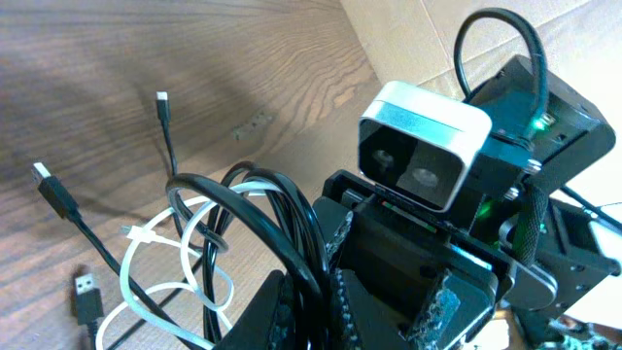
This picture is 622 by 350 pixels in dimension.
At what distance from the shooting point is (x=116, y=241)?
0.841 ft

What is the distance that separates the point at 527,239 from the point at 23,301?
31.7 cm

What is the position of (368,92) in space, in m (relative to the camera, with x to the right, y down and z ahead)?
(0.131, -0.195, 0.748)

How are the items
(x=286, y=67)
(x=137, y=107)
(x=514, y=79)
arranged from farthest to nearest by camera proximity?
(x=286, y=67) > (x=137, y=107) > (x=514, y=79)

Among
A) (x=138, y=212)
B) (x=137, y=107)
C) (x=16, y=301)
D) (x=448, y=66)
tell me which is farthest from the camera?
(x=448, y=66)

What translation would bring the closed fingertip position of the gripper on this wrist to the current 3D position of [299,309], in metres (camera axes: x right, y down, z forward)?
(-0.003, 0.004, -0.008)

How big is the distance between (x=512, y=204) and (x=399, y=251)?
0.322 feet

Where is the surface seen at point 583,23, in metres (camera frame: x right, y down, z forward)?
(0.532, -0.298, 0.616)

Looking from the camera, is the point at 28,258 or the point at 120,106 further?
the point at 120,106

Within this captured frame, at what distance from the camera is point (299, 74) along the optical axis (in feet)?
1.774

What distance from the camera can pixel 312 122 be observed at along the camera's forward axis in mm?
528

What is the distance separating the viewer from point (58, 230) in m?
0.230

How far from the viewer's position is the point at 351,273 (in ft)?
0.289

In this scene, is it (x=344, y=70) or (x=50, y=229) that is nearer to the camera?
(x=50, y=229)

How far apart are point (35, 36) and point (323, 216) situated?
0.934ft

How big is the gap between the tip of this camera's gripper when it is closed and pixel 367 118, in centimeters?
6.3

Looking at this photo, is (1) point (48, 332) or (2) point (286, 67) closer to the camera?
(1) point (48, 332)

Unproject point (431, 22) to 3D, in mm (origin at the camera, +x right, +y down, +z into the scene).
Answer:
(268, -347, 713)

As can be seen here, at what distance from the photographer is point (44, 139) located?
0.239 m

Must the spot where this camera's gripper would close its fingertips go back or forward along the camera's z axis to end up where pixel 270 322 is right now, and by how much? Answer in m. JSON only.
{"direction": "back", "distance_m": 0.031}

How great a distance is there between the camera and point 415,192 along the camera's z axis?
0.435 ft

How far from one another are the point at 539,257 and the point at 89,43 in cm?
39.6

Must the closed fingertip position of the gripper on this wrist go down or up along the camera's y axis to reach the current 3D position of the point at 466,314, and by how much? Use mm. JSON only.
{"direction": "down", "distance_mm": 20}

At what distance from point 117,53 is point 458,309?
35.0 cm

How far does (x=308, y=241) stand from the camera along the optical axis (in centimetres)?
9.6

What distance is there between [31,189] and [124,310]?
11.3cm

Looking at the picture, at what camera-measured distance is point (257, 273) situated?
0.355 m
